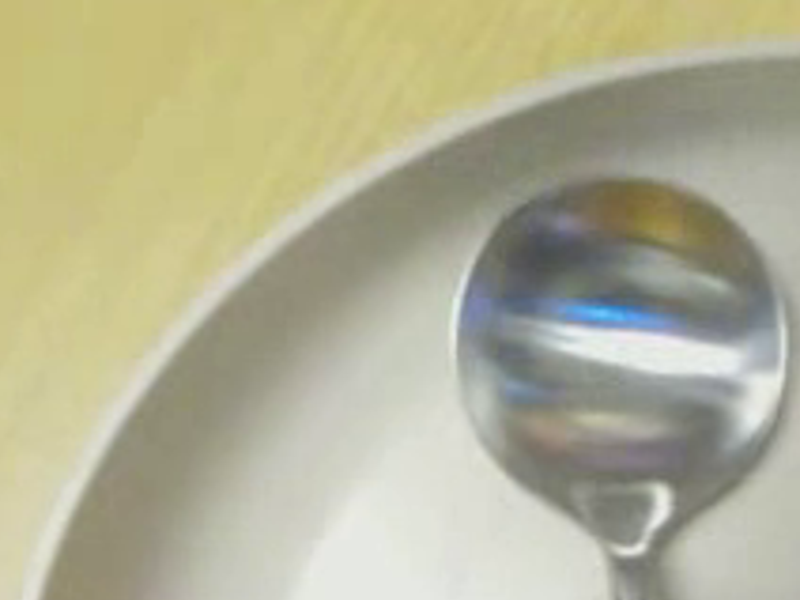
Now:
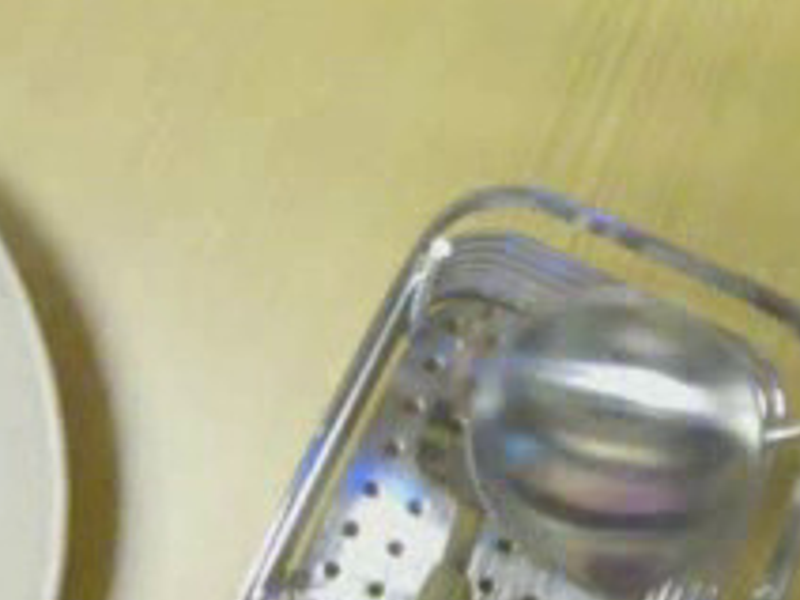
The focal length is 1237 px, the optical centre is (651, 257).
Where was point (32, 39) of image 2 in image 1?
out of view
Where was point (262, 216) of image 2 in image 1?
out of view
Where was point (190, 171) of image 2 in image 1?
out of view
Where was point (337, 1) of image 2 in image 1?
out of view
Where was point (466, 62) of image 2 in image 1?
out of view
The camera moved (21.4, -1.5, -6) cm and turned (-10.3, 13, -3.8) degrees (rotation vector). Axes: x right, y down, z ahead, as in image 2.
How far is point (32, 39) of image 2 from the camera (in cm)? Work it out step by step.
Match in image 1: out of view, so can't triangulate
Estimated depth ≈ 28.2 cm
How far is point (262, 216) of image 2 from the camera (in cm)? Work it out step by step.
Match in image 1: out of view, so can't triangulate
Estimated depth ≈ 28.5 cm
